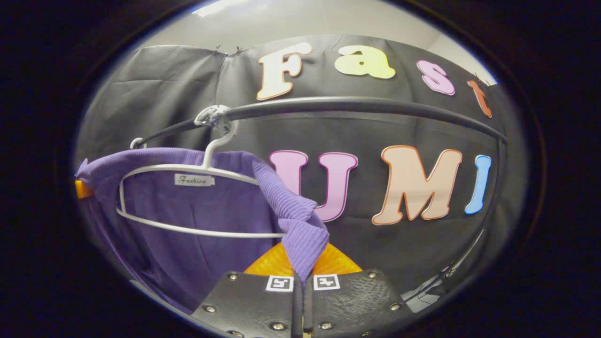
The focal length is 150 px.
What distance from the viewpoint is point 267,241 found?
195 mm

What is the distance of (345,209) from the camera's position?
48.1cm

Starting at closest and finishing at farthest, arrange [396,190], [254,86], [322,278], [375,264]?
[322,278] → [396,190] → [375,264] → [254,86]

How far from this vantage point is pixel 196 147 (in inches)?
19.71

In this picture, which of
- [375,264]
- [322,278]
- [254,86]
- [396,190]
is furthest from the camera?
[254,86]

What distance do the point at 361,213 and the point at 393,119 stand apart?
0.372m

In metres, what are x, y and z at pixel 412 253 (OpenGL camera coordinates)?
(0.463, -0.384, -0.402)

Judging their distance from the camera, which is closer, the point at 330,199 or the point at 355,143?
the point at 355,143

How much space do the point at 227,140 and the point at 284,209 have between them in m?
0.122

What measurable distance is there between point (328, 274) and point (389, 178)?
16.84 inches

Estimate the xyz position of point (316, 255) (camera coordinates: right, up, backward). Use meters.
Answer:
(0.010, -0.066, -0.091)

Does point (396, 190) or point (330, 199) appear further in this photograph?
point (330, 199)

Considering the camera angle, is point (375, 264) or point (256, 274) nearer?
point (256, 274)

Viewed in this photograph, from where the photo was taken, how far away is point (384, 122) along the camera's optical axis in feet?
1.335

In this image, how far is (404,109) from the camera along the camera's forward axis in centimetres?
11.9

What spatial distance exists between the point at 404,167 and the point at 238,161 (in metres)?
0.446

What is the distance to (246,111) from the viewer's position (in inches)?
5.94

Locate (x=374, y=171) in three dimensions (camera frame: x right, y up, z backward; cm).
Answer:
(22.7, 0.6, -43.3)

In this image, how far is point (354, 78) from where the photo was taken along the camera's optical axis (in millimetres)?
431

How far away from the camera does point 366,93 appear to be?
42.4 cm

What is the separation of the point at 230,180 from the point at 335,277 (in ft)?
0.578

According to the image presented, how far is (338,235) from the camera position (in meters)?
0.496

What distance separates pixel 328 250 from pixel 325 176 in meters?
0.399
